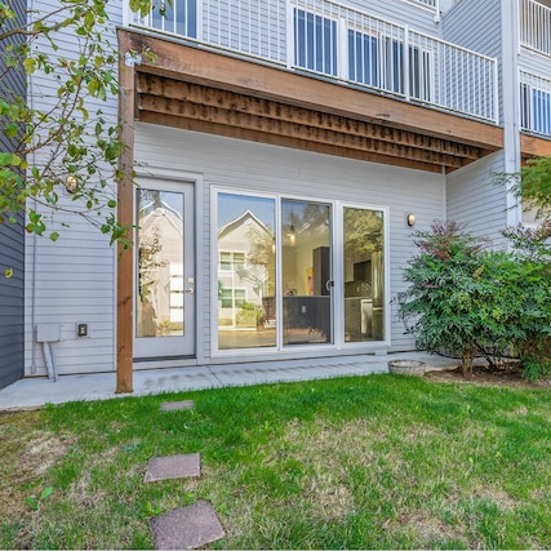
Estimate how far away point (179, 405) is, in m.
3.068
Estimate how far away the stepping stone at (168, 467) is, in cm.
209.2
